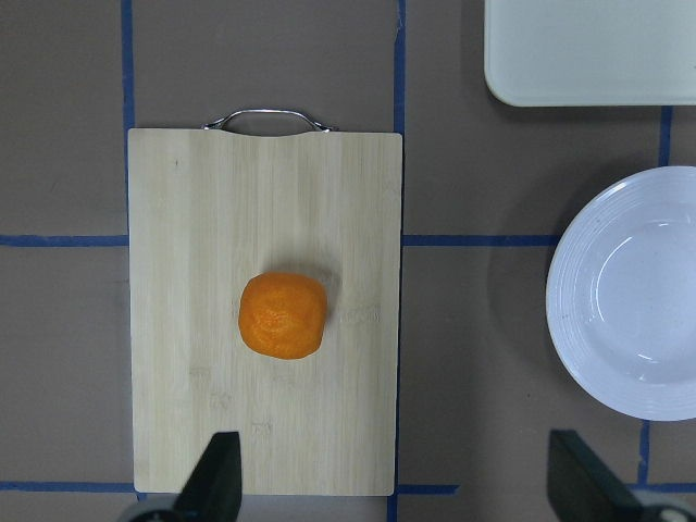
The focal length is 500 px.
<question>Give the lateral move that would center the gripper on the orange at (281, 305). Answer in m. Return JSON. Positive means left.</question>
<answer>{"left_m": 0.068}</answer>
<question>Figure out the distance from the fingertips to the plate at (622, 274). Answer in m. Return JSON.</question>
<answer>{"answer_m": 0.382}</answer>
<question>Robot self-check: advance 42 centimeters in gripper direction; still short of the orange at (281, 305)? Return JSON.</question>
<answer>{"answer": false}</answer>
